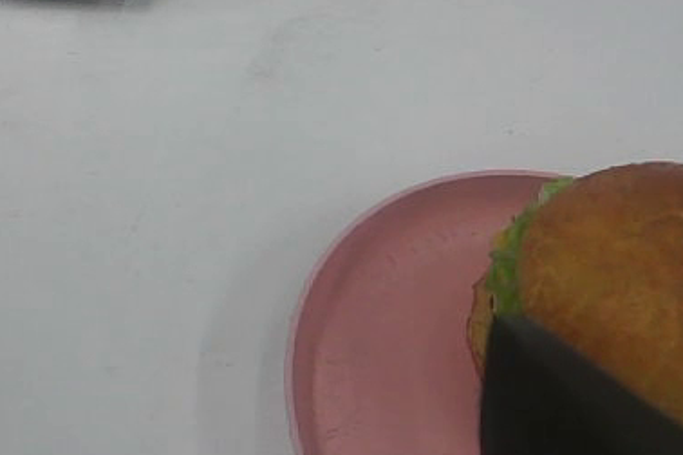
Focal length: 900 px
With depth held fixed, what translation aligns the gripper with the round pink plate at x=389, y=414?
Shift it 70 millimetres right and 162 millimetres down.
How far must I push the gripper forward so the fingertips line up with the burger at x=653, y=287?
149 millimetres more.
Which way should the end effector shift to line up with the burger at x=653, y=287, left or right?
Right, that's it.
How far does the hand need to go straight ahead to be even with the round pink plate at x=389, y=414?
202 millimetres more.
